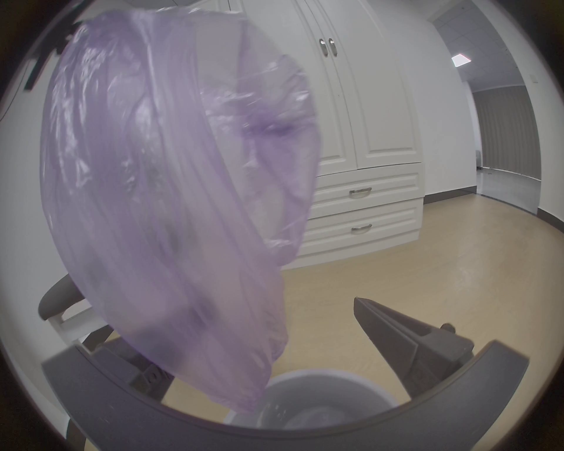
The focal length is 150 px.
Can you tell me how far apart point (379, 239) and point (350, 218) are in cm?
22.9

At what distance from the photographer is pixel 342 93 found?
0.499 m

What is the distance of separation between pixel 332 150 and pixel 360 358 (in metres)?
0.746

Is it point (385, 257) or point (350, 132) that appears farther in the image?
point (385, 257)

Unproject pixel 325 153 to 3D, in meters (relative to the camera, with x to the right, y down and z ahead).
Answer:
(0.186, -0.309, 0.596)

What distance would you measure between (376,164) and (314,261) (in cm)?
56.7

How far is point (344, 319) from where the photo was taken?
0.452m

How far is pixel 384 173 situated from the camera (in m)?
0.603

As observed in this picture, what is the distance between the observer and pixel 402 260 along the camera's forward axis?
62.8cm

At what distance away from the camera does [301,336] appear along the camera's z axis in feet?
1.414

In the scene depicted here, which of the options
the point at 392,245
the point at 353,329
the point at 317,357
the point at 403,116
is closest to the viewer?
the point at 317,357

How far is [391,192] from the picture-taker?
627 mm

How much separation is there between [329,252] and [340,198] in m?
0.287

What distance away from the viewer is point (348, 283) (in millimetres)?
607

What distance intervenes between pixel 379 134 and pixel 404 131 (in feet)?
0.501

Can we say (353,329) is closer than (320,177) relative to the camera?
Yes

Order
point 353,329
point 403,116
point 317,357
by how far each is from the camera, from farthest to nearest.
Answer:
1. point 403,116
2. point 353,329
3. point 317,357

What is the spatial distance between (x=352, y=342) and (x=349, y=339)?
0.56 inches

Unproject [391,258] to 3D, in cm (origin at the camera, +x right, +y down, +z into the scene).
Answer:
(55.8, 16.5, 66.8)

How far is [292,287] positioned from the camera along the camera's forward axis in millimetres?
679

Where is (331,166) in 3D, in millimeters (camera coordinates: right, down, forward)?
(214, -253, 613)

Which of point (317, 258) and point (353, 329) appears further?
point (317, 258)

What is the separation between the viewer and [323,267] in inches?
30.00
